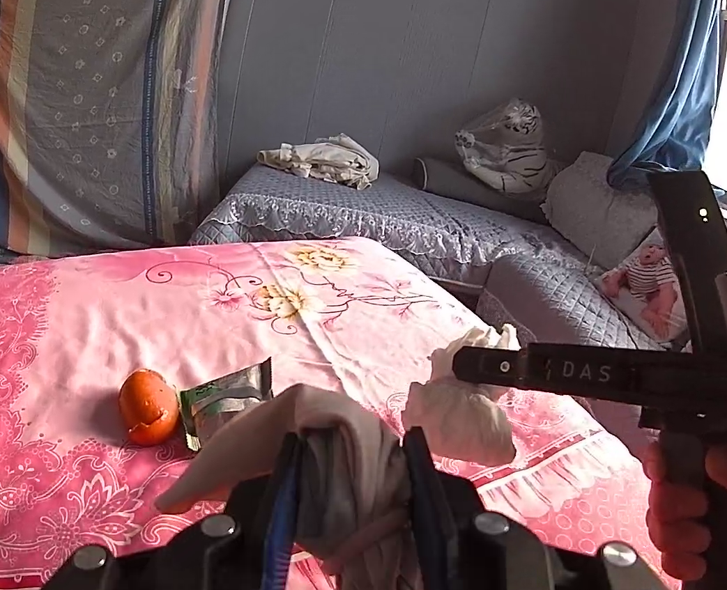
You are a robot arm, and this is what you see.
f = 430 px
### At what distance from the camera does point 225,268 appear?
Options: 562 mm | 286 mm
562 mm

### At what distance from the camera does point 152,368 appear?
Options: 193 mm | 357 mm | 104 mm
357 mm

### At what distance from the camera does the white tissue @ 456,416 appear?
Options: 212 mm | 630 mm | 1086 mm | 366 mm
212 mm

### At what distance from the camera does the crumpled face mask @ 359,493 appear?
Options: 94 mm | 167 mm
94 mm

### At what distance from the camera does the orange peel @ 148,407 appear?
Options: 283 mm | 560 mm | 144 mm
283 mm

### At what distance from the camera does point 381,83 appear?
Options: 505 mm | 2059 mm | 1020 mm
2059 mm

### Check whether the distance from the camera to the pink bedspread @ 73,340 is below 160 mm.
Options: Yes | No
No

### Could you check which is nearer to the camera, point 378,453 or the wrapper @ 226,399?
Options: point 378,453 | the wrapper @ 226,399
point 378,453

